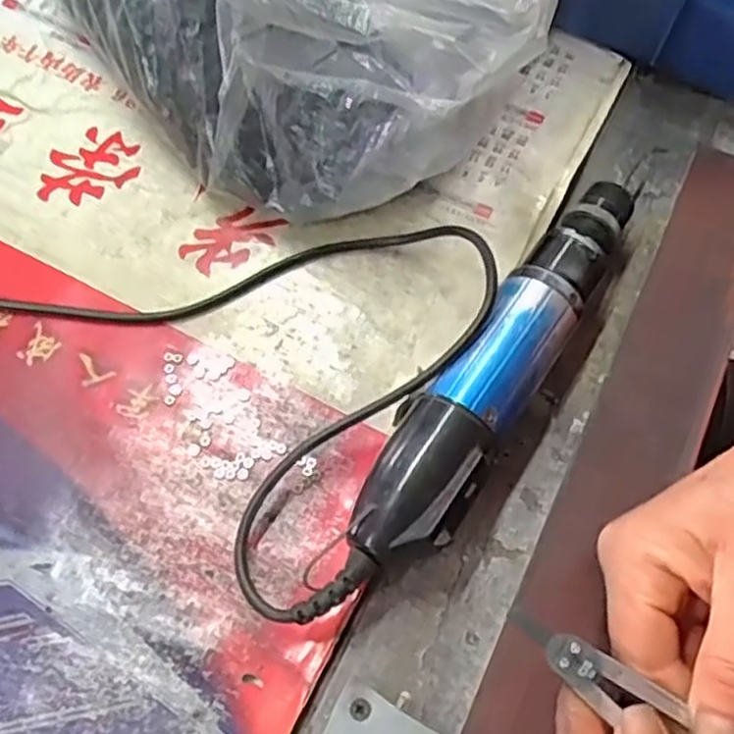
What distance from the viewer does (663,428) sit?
335 mm

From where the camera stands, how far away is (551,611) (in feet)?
1.02

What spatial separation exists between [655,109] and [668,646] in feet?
0.96

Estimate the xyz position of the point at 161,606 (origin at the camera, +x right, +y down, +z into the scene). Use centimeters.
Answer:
(-8.2, 9.6, 30.5)

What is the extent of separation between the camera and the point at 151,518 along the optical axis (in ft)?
1.05

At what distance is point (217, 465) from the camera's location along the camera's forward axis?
0.33 m

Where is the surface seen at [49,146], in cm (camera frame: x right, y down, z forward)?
(-16.5, -11.4, 39.6)

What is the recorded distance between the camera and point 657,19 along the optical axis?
401mm

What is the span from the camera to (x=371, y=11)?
30.5 centimetres

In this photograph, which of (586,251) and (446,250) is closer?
(586,251)

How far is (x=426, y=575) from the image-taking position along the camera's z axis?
1.037 feet

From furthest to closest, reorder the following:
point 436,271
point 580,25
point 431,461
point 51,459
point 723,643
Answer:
point 580,25 > point 436,271 > point 51,459 > point 431,461 > point 723,643

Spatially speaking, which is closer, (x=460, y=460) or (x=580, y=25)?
(x=460, y=460)

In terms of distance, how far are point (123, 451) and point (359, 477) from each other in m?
0.10

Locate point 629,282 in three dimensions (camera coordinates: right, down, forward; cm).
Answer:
(13.0, -4.2, 37.8)

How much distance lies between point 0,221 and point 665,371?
32.8 centimetres

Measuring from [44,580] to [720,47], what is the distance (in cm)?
41.0

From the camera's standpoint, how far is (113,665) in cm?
29.5

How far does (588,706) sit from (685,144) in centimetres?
29.6

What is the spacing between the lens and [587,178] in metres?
0.40

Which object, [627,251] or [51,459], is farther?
[627,251]

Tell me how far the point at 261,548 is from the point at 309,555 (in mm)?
20

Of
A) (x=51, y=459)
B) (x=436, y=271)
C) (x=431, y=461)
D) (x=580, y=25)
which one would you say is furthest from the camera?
(x=580, y=25)
